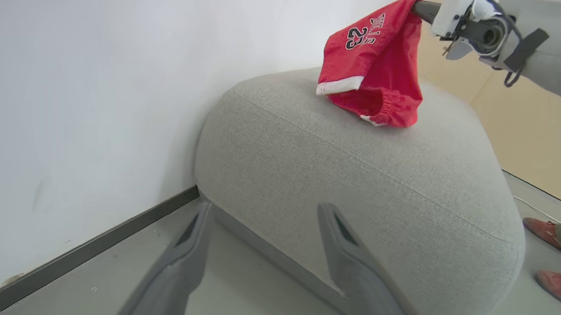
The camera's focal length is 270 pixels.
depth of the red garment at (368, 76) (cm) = 41.6
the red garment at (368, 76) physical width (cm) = 13.9
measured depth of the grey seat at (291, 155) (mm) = 420
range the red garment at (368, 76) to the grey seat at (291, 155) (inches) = 6.8
